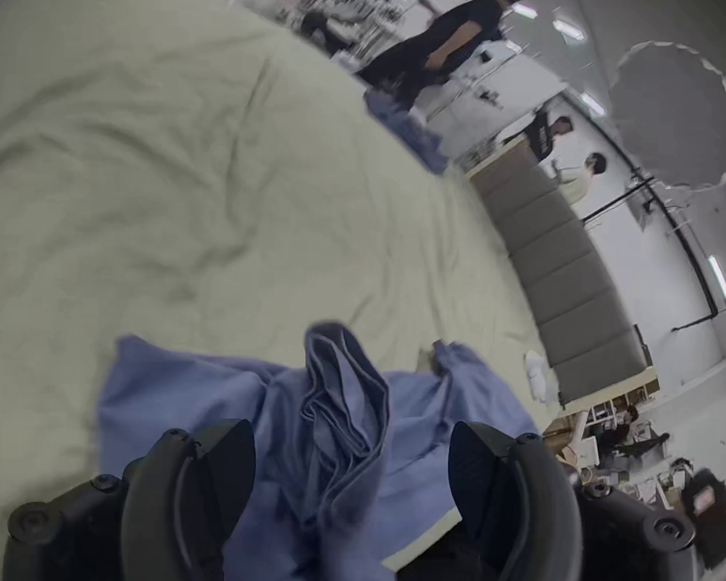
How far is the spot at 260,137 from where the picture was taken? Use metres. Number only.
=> 0.265
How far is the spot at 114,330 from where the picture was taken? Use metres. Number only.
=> 0.105
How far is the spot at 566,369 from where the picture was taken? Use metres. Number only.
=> 0.831
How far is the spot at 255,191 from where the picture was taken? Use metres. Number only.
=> 0.223
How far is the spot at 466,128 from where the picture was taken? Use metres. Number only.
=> 2.700
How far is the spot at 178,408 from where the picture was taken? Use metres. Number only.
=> 0.113
